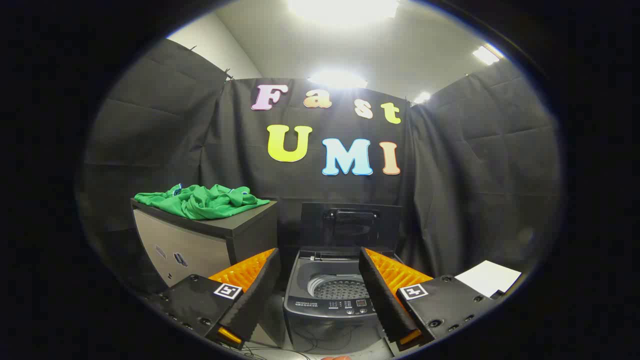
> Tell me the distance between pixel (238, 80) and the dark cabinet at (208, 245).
142.5cm
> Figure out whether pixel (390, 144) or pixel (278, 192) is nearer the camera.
pixel (278, 192)
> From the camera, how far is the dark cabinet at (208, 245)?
22.0cm
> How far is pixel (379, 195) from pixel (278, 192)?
72.3cm
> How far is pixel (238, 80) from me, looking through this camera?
92.9cm
